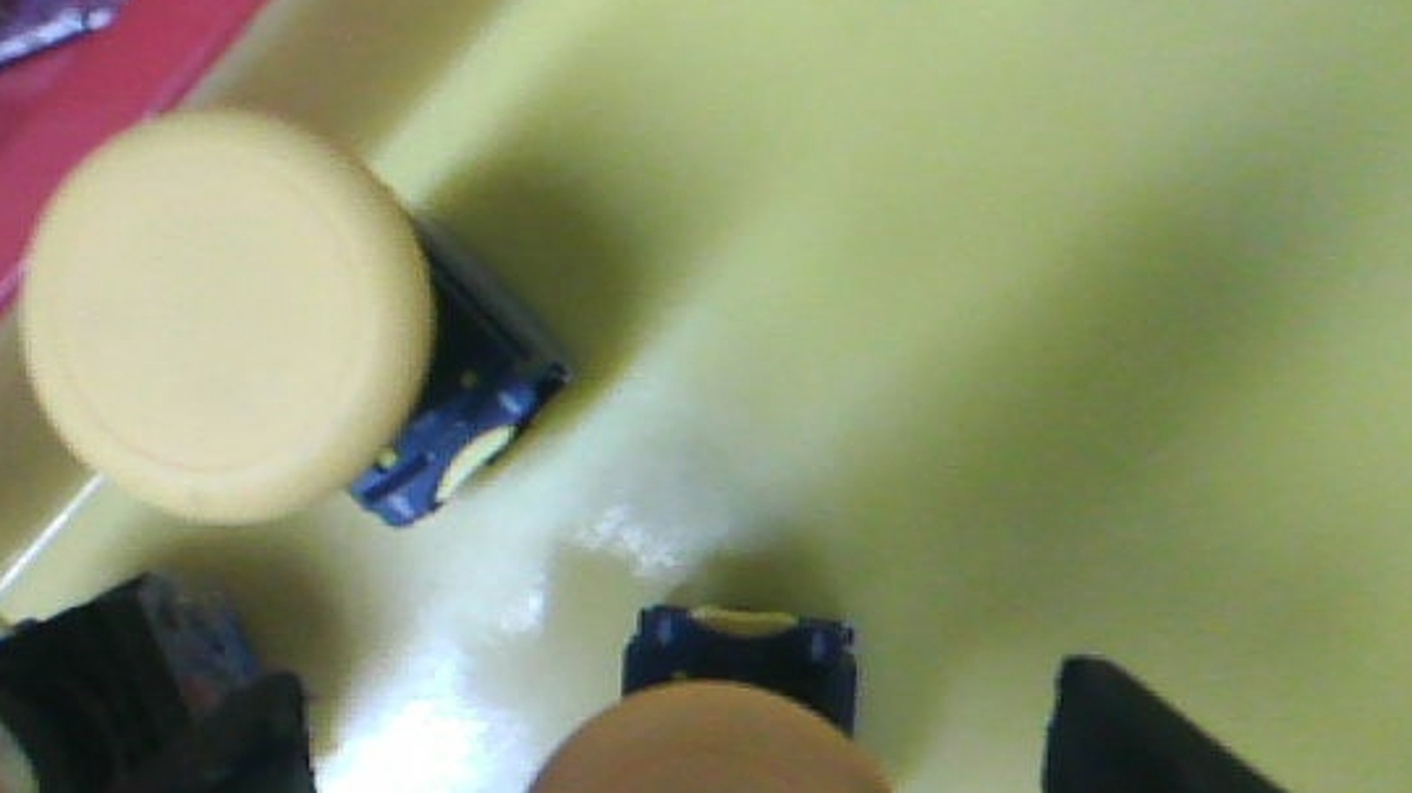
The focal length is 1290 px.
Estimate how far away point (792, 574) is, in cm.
19.2
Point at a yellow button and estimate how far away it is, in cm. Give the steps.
Location: (229, 315)
Endpoints: (39, 223), (409, 408)
Span in the image = sqrt((409 - 39)^2 + (408 - 223)^2) = 414 px
Physical span ≈ 3.9 cm
Depth = focal length * physical span / span in the image = 1290 * 3.9 / 414 = 12.2 cm
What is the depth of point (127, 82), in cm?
16.9
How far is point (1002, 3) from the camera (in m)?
0.190
